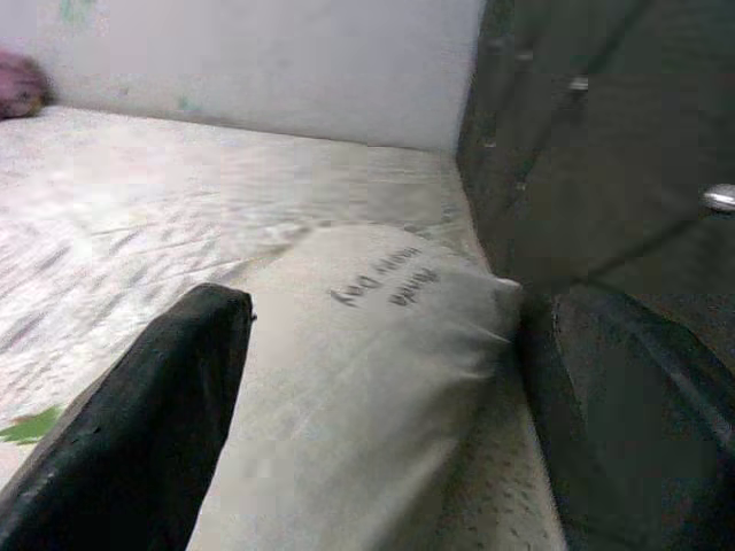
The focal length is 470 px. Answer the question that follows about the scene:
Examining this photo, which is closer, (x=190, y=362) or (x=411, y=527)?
(x=190, y=362)

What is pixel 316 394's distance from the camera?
353 millimetres

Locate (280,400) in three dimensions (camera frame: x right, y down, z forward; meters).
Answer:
(-0.063, 0.095, 0.344)

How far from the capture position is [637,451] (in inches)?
2.93

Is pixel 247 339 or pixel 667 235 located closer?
pixel 247 339

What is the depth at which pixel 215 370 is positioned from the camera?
8.1 cm

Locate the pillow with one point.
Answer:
(368, 344)

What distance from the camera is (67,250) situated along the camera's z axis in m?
0.757

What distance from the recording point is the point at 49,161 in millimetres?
1051

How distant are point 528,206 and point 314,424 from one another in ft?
1.485

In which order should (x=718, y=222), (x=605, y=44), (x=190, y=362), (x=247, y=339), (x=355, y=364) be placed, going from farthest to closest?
1. (x=605, y=44)
2. (x=355, y=364)
3. (x=718, y=222)
4. (x=247, y=339)
5. (x=190, y=362)

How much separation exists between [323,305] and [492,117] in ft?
2.171

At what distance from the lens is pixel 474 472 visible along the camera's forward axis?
48.5cm

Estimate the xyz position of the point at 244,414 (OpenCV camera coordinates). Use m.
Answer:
(-0.087, 0.102, 0.330)

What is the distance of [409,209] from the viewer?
3.316ft

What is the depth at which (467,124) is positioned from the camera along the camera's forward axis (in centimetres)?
118.2

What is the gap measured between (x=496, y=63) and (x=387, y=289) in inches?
26.86

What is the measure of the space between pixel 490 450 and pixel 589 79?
417mm
